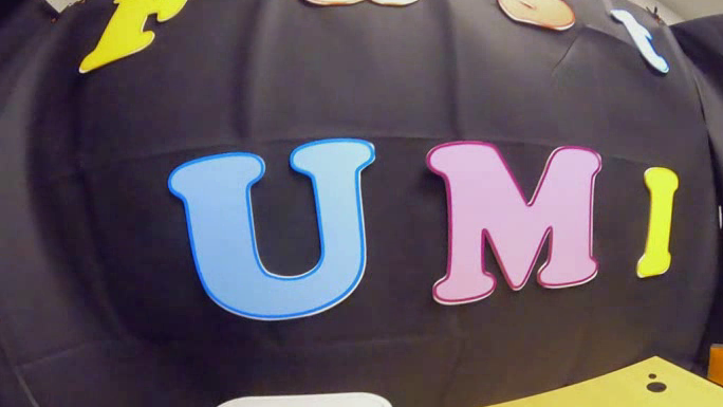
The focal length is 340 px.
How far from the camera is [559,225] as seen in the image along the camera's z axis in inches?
21.94

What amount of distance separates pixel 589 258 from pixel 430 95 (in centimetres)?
47.3

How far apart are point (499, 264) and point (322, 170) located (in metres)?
0.361

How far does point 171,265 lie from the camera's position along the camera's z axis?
0.540 meters

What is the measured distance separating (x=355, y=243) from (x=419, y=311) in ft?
0.600

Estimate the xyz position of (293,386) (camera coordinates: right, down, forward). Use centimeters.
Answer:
(-15.0, 40.2, 57.3)

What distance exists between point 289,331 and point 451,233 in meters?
0.354

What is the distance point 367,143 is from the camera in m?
0.556

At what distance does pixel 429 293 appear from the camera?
569 millimetres

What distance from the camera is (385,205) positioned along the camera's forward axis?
0.565 metres

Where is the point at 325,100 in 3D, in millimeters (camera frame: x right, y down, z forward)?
(-66, -202, 560)

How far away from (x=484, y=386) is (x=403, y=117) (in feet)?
2.101

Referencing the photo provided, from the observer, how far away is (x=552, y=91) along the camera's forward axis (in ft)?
1.889

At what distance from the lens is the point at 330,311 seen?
564 millimetres

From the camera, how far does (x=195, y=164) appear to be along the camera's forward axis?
53.6 centimetres

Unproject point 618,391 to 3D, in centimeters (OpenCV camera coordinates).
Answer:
(61.9, 48.4, 51.3)

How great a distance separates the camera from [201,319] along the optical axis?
0.548m

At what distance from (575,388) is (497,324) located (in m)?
0.352
